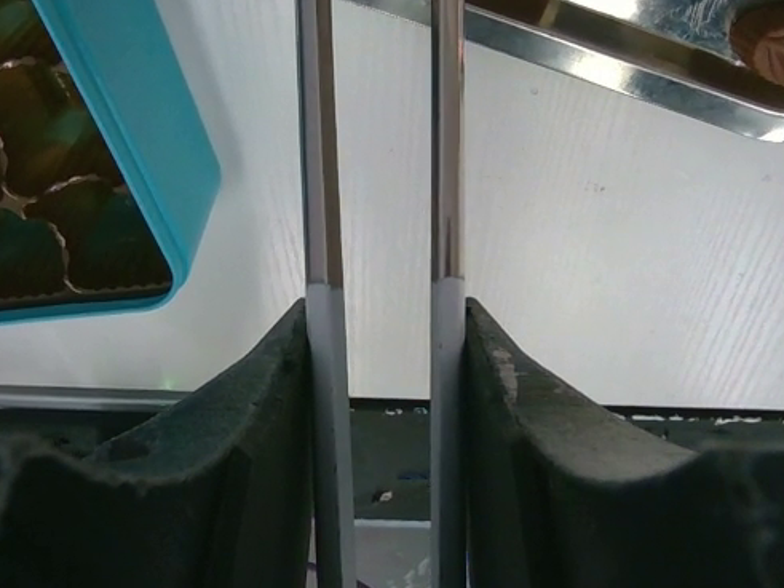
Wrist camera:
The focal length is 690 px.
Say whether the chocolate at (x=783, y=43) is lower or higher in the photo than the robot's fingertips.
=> Higher
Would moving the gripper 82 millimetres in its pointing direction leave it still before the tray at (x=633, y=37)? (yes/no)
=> Yes
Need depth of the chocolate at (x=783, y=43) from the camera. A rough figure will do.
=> Around 218 millimetres
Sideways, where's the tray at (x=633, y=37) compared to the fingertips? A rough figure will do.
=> Right 81 millimetres
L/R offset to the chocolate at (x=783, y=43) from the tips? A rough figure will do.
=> Right 125 millimetres
